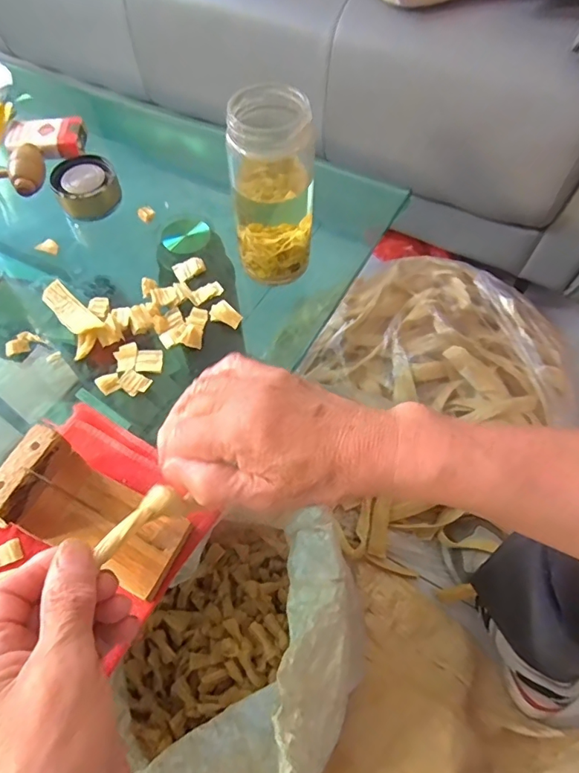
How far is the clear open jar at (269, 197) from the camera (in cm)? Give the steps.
Opposite edges: (269, 84), (269, 284)
Actual size ≈ 17.2 cm
Size in the image = 284 − 84 = 200 px
Focal length ≈ 480 px
Distance from the camera = focal length × actual size ÷ size in the image = 480 × 17.2 ÷ 200 = 41.3 cm
